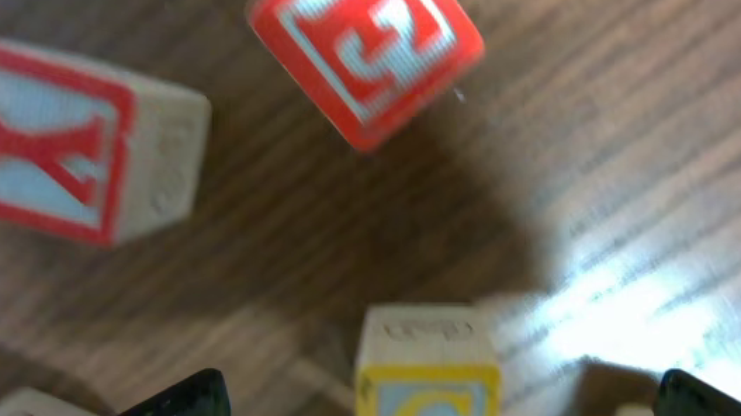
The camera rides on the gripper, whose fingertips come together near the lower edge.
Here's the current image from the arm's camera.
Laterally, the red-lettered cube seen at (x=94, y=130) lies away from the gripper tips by 59mm to the left.
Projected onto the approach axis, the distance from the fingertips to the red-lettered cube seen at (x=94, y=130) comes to 8mm.
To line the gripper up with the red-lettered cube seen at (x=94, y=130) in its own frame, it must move 54mm up.
